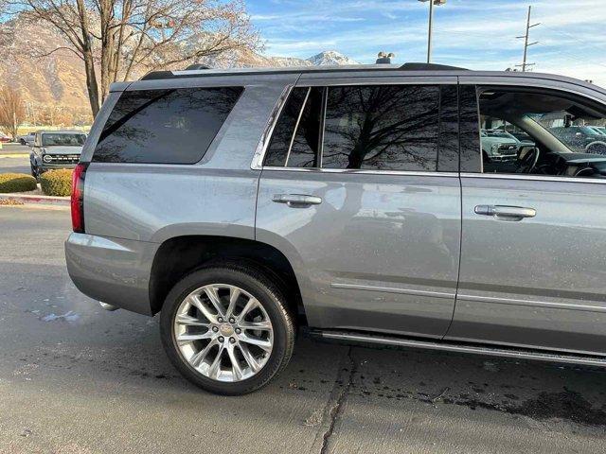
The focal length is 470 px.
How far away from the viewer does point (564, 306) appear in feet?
8.31

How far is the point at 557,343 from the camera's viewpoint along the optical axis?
2.64m

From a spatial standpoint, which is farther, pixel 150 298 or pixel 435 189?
pixel 150 298

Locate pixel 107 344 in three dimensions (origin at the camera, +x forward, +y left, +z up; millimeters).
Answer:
(3771, 1559, -940)

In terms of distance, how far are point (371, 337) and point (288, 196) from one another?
0.98m

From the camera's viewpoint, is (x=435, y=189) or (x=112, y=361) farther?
(x=112, y=361)

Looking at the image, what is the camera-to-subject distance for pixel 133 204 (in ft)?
9.75

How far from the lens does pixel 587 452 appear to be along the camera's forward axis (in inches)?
98.7

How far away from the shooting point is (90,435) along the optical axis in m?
2.64

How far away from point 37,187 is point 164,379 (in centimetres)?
1186

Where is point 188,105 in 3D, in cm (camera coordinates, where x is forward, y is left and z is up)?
(308, 74, 79)

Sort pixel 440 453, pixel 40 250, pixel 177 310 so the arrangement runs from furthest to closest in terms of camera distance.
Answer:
pixel 40 250 > pixel 177 310 > pixel 440 453

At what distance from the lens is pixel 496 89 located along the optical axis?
275 cm

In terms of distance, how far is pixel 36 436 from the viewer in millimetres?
2631

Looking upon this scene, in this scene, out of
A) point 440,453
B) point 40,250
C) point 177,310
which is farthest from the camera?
point 40,250

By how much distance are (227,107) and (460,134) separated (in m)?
1.42

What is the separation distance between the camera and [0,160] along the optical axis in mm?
29500

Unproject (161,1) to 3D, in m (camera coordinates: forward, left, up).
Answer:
(10.84, 3.24, 5.17)

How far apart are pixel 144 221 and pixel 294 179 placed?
0.98 meters

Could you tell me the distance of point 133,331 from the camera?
402 centimetres

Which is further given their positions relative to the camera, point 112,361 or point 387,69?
point 112,361

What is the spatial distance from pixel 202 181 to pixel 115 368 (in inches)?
62.0

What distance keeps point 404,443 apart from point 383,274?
3.03 ft
